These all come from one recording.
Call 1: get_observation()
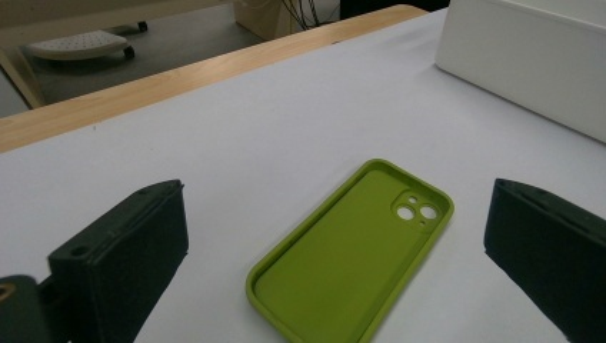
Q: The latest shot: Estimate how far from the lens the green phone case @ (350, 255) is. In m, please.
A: Approximately 0.208 meters.
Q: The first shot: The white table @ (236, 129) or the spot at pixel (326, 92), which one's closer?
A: I'd say the white table @ (236, 129).
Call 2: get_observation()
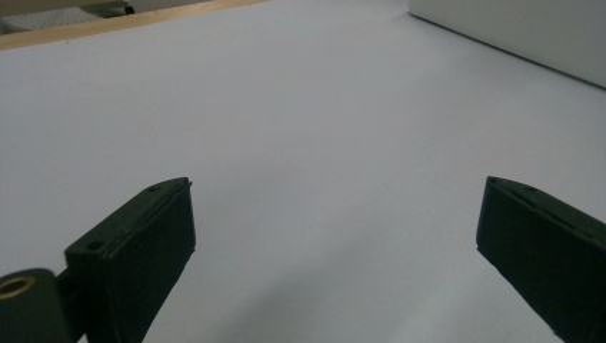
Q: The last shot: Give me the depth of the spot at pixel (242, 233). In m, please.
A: Its depth is about 0.163 meters.
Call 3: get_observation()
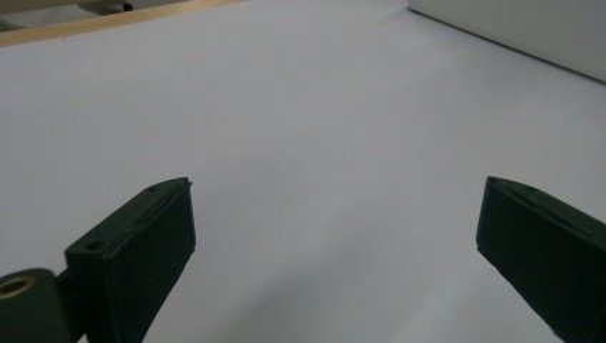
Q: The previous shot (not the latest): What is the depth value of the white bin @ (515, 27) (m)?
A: Close to 0.326 meters.
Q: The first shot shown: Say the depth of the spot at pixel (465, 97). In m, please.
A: Approximately 0.353 meters.
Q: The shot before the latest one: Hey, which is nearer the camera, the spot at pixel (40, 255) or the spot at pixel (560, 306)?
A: The spot at pixel (560, 306) is nearer the lens.
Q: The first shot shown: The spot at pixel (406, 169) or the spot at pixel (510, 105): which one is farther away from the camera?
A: The spot at pixel (510, 105) is more distant.
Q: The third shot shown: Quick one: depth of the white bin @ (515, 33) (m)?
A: 0.328 meters, roughly.
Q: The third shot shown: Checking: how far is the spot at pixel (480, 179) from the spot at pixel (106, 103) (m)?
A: Best guess: 0.270 meters.
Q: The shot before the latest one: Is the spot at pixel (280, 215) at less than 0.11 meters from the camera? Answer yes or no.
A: No
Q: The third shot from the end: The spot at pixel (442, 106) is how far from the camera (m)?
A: Its depth is about 0.340 meters.
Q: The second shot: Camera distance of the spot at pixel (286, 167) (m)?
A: Maybe 0.199 meters.
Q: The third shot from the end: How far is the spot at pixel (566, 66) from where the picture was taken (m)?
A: Looks like 0.290 meters.
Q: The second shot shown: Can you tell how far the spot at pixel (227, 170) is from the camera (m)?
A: Roughly 0.194 meters from the viewpoint.
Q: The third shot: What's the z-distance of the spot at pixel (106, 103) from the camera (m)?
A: Roughly 0.231 meters.
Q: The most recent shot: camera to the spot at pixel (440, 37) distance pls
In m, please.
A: It's 0.353 meters away.
